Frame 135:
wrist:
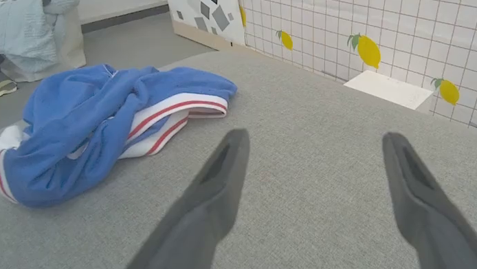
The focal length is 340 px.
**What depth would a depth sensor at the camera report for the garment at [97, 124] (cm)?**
33.6 cm

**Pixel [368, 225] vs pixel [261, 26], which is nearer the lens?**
Pixel [368, 225]

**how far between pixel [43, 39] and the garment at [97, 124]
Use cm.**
119.2 cm

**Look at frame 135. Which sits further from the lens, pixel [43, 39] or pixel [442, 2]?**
Pixel [43, 39]

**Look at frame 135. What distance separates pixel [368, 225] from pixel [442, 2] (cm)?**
68.1 cm

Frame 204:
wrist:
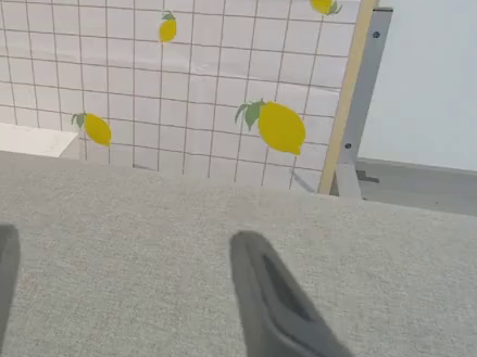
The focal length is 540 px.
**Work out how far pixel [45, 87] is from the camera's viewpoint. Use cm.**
91.3 cm

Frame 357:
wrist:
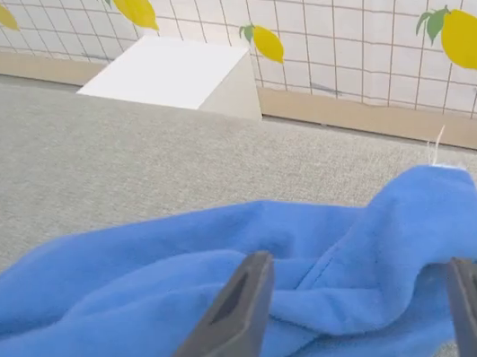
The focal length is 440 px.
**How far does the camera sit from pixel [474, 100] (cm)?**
64.7 cm

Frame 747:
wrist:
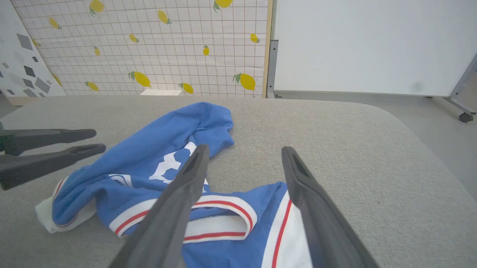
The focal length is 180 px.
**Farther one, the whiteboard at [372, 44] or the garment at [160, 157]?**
The whiteboard

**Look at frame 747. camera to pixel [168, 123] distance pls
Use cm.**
27.5 cm

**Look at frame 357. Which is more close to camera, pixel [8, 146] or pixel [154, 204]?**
Pixel [154, 204]

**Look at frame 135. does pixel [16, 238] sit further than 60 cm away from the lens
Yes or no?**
No

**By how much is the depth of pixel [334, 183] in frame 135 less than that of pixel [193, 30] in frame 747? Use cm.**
50.7 cm

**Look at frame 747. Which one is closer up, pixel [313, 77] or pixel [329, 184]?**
Pixel [329, 184]

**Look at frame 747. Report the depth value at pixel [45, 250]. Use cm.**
19.7 cm

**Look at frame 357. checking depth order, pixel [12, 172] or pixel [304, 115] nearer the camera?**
Pixel [12, 172]

